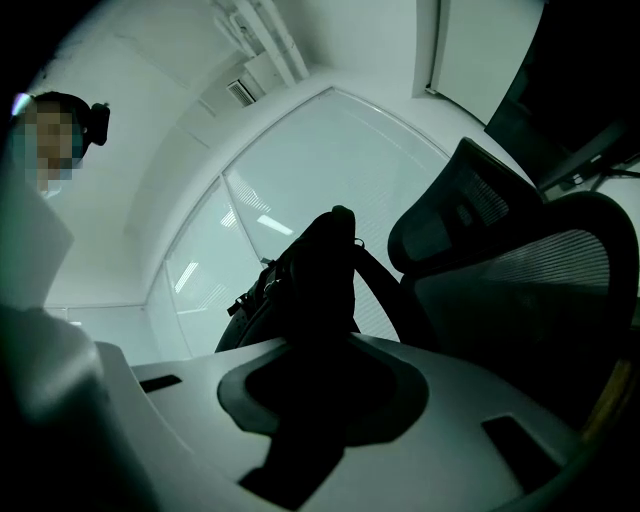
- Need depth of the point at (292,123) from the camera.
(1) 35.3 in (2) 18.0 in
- (1) 35.3 in
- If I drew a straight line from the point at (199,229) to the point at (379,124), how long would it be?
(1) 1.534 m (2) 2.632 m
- (1) 1.534 m
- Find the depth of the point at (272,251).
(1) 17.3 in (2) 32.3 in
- (2) 32.3 in
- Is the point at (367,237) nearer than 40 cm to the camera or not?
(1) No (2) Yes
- (1) No
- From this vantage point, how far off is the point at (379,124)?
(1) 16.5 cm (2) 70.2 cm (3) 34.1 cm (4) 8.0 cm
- (2) 70.2 cm
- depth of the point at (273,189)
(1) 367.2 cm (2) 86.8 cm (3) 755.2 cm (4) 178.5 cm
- (2) 86.8 cm
